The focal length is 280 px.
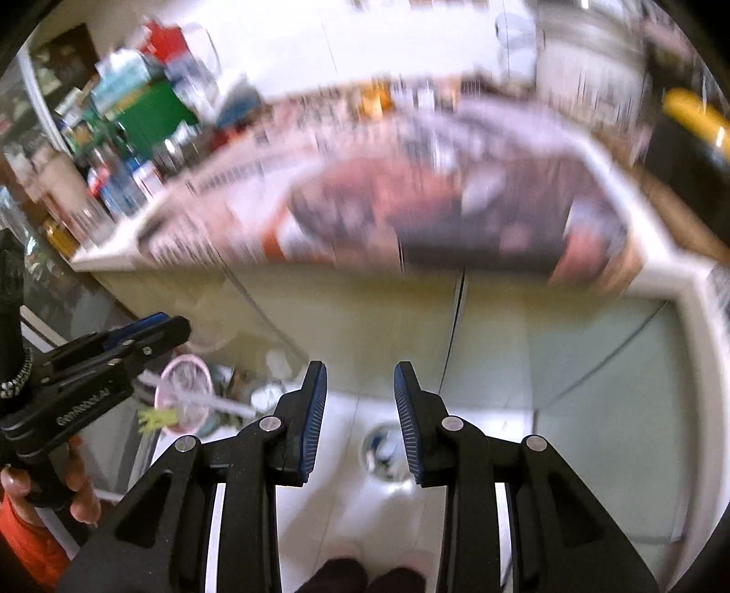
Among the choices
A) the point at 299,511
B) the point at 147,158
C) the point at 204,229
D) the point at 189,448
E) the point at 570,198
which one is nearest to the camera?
the point at 189,448

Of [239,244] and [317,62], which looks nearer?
[239,244]

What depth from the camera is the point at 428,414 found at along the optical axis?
83 mm

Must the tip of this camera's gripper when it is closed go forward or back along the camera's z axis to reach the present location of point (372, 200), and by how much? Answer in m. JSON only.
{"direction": "forward", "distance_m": 0.142}

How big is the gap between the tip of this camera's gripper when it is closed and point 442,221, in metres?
0.17

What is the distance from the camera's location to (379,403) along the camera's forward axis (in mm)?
875

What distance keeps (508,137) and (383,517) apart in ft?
3.18

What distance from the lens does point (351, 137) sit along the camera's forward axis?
0.38 m

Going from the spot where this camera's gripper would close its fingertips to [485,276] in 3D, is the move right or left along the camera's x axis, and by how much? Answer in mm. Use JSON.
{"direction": "right", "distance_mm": 117}

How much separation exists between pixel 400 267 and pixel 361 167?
14.9 cm

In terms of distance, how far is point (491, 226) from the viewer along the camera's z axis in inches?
8.68

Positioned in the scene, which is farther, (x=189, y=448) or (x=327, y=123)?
(x=327, y=123)

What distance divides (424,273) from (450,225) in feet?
0.17

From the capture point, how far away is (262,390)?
91.8 cm

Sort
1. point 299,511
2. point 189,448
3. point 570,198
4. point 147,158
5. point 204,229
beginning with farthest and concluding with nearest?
point 299,511
point 147,158
point 204,229
point 570,198
point 189,448

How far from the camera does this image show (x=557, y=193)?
231mm

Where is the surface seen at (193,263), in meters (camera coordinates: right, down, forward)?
(-0.223, -0.051, 0.335)

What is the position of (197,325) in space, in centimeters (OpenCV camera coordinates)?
(-41.8, 6.4, 65.2)

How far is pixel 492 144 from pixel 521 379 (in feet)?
1.48

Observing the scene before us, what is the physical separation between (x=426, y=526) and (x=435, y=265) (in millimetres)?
810

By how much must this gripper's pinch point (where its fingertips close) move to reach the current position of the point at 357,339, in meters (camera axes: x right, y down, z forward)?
(0.001, 0.028, 0.347)

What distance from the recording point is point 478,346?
1.334ft

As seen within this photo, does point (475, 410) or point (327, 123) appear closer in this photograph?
point (327, 123)

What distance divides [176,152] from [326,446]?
3.030 feet

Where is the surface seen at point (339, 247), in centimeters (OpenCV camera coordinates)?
(-1.6, -5.0, 25.5)

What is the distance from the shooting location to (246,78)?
1.717 feet

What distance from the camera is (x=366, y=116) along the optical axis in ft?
1.41
